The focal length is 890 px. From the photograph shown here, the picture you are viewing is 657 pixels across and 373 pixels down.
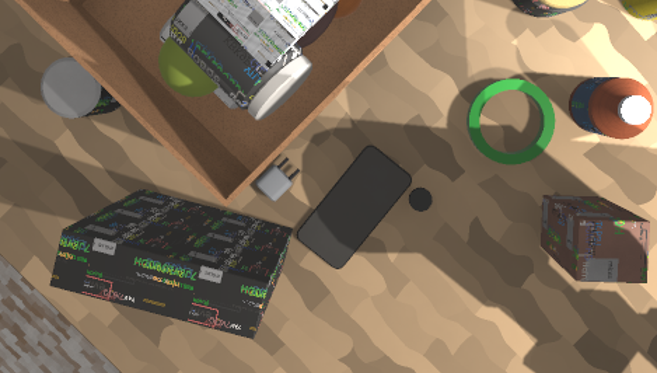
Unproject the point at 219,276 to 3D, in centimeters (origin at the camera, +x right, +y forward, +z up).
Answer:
(-9.8, 80.8, -8.1)

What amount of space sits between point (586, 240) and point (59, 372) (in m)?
1.507

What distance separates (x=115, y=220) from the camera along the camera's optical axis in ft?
2.929

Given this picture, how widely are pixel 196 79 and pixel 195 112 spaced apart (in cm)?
14.9

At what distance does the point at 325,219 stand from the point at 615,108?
0.362 meters

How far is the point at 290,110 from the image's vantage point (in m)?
1.072

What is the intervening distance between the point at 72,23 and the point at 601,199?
2.073 ft

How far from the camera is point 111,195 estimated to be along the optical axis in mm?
1097

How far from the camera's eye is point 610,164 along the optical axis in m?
1.069

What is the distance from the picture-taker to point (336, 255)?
1.087m

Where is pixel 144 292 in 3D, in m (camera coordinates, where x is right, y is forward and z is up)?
(-0.166, 0.812, -0.096)

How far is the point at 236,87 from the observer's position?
85.7cm

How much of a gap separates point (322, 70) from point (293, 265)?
0.241 m

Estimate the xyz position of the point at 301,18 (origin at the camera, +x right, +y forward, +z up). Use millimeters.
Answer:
(-24, 812, 153)

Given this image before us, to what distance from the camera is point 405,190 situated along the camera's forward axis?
107.5 cm

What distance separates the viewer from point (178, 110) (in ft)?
3.390

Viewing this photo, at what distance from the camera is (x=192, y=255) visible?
83.4 centimetres
